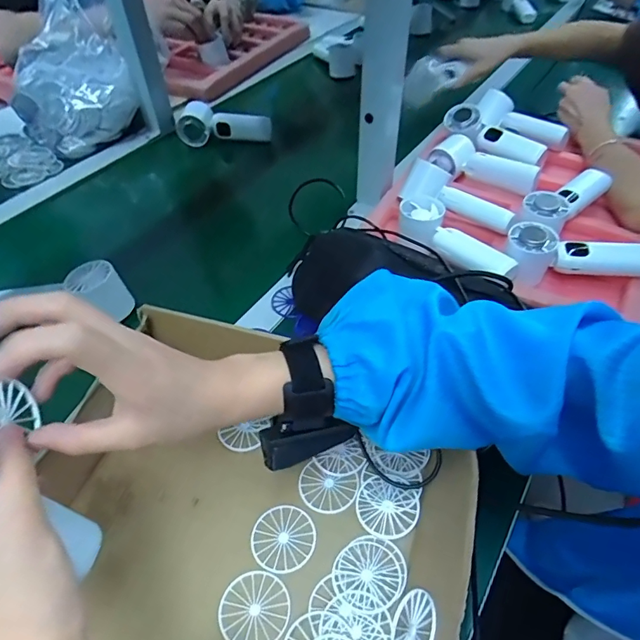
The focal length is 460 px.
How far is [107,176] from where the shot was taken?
84.8cm

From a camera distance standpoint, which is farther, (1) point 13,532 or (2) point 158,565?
(2) point 158,565

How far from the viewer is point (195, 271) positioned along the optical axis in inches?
38.23

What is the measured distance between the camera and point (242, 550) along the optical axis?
357 millimetres

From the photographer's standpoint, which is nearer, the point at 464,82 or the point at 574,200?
the point at 574,200

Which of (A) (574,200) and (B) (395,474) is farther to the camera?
(A) (574,200)

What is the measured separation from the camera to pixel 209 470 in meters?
0.401

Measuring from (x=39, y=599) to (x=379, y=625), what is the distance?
8.58 inches

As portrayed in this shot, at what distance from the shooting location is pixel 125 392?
25.6 cm

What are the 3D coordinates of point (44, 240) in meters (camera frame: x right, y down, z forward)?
(-0.475, -0.135, 0.816)

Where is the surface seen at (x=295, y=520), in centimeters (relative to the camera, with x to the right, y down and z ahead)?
(-1.9, 16.4, 36.5)

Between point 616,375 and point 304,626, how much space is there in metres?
0.266

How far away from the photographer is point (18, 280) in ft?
2.697

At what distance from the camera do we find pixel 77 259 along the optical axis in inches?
33.42

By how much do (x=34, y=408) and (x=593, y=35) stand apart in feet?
3.373

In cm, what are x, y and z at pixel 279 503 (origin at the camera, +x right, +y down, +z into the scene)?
(-3.4, 15.5, 37.8)

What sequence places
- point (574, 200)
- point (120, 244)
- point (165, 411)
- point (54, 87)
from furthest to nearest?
point (120, 244) > point (54, 87) > point (574, 200) > point (165, 411)

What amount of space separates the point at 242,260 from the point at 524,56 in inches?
26.61

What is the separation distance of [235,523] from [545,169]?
68.2cm

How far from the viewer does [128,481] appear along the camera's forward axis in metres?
0.394

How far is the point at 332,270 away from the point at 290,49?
850mm

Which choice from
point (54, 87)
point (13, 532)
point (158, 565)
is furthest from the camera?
point (54, 87)

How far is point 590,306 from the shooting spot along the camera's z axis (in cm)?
32.6
